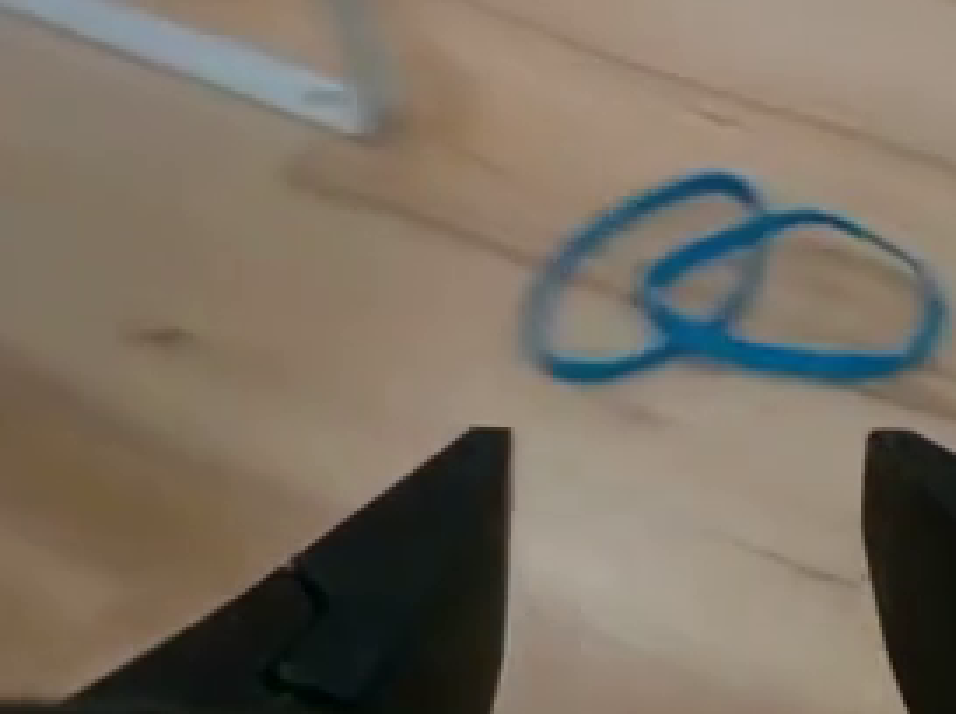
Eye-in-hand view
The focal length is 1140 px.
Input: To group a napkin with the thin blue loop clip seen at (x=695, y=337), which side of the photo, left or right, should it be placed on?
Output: Right.
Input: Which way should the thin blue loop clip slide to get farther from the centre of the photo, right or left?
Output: Right.
